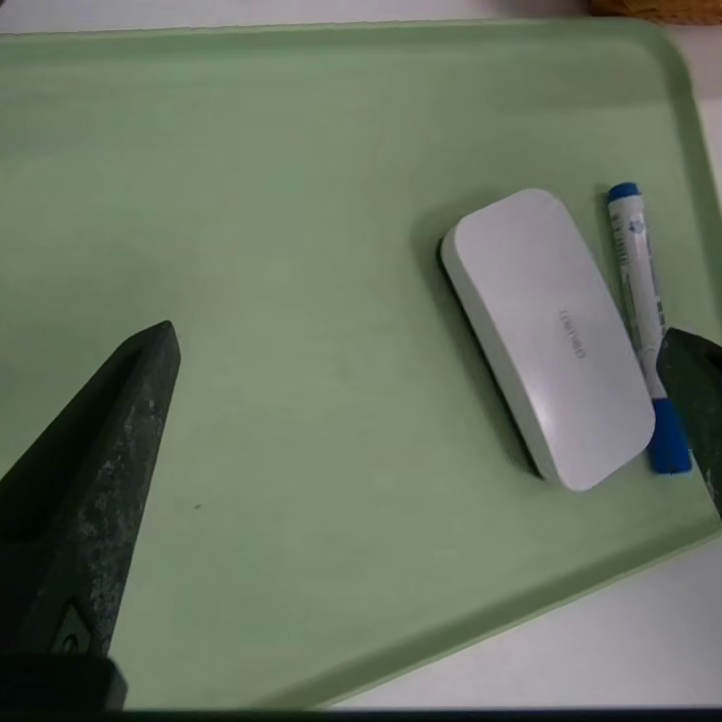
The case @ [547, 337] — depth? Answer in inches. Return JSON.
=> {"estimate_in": 10.7}
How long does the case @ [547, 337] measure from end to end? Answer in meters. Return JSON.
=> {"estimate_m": 0.129}
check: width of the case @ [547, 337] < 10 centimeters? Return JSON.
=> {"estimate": true}
